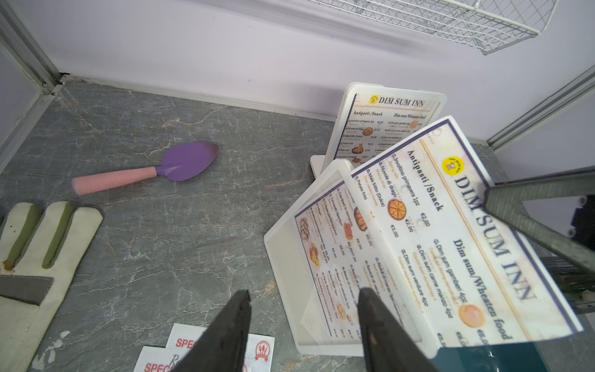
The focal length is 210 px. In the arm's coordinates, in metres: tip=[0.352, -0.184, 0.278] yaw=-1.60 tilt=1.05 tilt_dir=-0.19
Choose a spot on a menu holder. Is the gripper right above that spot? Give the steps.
Menu holder: at (389, 226)
Going straight down, the gripper lands at: (255, 316)
Error right in the picture ~ 0.094 m
Error up in the picture ~ 0.059 m
Picture right, in the arm's axes = (cos(yaw), sin(yaw)) = (cos(-1.60), sin(-1.60)) = (-0.029, -1.000)
Picture up, in the arm's axes = (-sin(yaw), cos(yaw)) = (1.000, -0.029)
Move = error right * picture right + error up * picture up = 0.094 * (-0.029, -1.000) + 0.059 * (1.000, -0.029) = (0.056, -0.096) m
Target = tip + move = (0.352, -0.184) + (0.056, -0.096) = (0.408, -0.280) m
Length of the move = sqrt(0.056**2 + (-0.096)**2) = 0.111 m
Lined up (within 0.02 m)? 0.111 >= 0.02, so no
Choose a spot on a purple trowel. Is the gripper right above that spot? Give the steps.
Purple trowel: at (189, 158)
Going straight down, the gripper lands at: (255, 316)
Error right in the picture ~ -0.150 m
Error up in the picture ~ 0.242 m
Picture right, in the arm's axes = (cos(yaw), sin(yaw)) = (cos(-1.60), sin(-1.60)) = (-0.029, -1.000)
Picture up, in the arm's axes = (-sin(yaw), cos(yaw)) = (1.000, -0.029)
Move = error right * picture right + error up * picture up = -0.150 * (-0.029, -1.000) + 0.242 * (1.000, -0.029) = (0.246, 0.143) m
Target = tip + move = (0.352, -0.184) + (0.246, 0.143) = (0.598, -0.041) m
Length of the move = sqrt(0.246**2 + 0.143**2) = 0.285 m
Lined up (within 0.02 m)? 0.285 >= 0.02, so no
